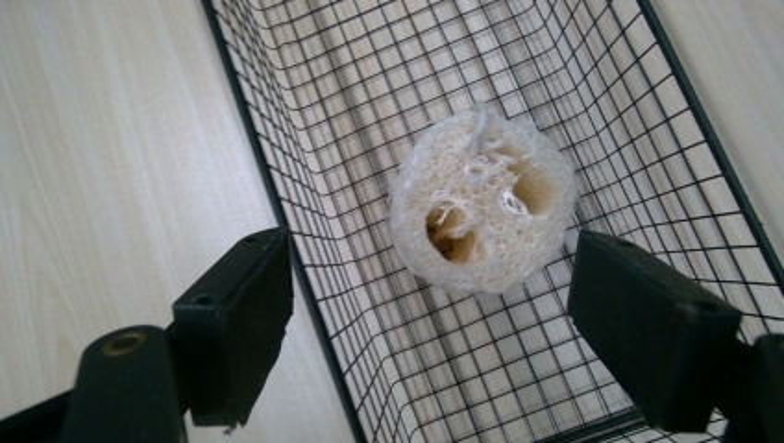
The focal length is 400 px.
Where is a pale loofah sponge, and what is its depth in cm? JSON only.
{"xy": [483, 191], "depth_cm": 13.3}
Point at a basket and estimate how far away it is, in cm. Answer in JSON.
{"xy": [459, 368], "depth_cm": 20.7}
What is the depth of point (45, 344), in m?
0.229
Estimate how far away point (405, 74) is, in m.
0.223
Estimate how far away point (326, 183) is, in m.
0.222
